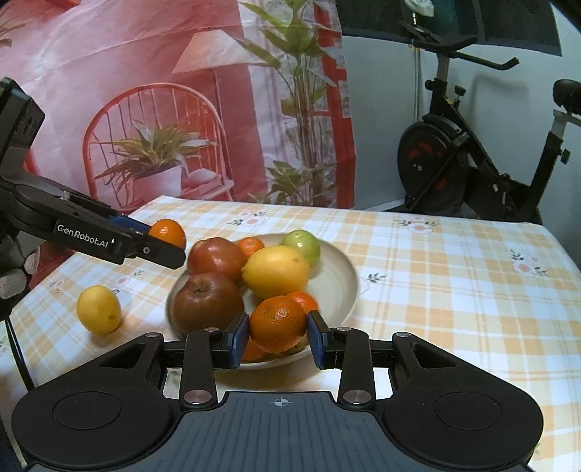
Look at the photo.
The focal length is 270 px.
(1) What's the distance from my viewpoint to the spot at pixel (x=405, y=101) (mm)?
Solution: The spot at pixel (x=405, y=101) is at a depth of 1230 mm.
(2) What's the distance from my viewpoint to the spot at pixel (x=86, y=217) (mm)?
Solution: The spot at pixel (x=86, y=217) is at a depth of 130 mm.
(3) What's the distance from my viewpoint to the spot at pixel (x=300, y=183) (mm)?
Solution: The spot at pixel (x=300, y=183) is at a depth of 915 mm.
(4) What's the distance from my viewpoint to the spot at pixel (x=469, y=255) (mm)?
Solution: The spot at pixel (x=469, y=255) is at a depth of 285 mm.
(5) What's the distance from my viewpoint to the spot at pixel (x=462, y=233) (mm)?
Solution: The spot at pixel (x=462, y=233) is at a depth of 330 mm.
